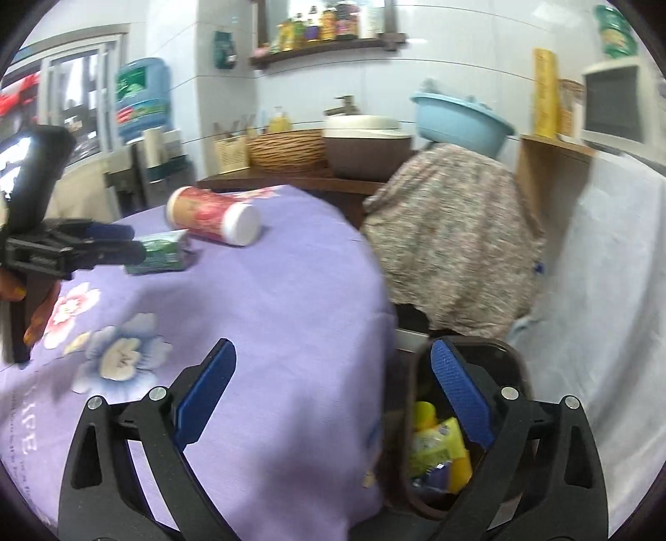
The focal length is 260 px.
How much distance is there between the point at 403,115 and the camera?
919mm

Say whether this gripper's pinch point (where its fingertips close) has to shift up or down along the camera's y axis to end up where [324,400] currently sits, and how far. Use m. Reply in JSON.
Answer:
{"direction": "down", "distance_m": 0.056}

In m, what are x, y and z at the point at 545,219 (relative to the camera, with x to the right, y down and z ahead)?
(0.941, -0.220, 0.828)

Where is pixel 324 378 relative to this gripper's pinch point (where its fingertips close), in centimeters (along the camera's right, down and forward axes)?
(-0.8, 4.5, 5.0)

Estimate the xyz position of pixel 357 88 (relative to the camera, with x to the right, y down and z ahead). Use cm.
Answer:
(10.8, -80.0, 91.9)

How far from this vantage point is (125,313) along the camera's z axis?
0.24 metres

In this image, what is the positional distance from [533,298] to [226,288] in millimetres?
862

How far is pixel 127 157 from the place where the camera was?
28.51 inches

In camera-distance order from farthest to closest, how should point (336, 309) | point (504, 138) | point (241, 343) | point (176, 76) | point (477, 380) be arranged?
point (176, 76), point (504, 138), point (336, 309), point (241, 343), point (477, 380)

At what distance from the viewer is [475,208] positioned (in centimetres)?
57.9

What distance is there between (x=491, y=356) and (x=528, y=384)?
9.6 cm

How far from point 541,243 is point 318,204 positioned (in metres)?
0.74

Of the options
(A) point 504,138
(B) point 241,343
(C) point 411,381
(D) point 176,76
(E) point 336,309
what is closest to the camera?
(B) point 241,343

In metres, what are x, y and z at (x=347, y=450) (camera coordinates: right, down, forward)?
(0.011, 0.134, 0.155)

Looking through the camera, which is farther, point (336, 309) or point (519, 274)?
point (519, 274)

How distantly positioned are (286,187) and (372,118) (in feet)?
1.01

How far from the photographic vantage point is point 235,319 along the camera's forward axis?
0.23 m

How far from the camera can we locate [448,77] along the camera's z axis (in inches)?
29.35

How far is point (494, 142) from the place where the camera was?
0.56 m

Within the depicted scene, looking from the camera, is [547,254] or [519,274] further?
[547,254]

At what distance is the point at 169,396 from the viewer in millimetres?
64

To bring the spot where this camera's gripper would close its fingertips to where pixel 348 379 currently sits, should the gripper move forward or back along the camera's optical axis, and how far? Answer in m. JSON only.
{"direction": "forward", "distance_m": 0.052}

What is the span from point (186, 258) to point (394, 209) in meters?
0.55

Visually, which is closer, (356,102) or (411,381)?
(411,381)

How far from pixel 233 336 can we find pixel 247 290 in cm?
6.7

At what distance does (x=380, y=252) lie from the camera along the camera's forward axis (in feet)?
2.48

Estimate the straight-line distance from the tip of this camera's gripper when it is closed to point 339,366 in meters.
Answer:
0.07
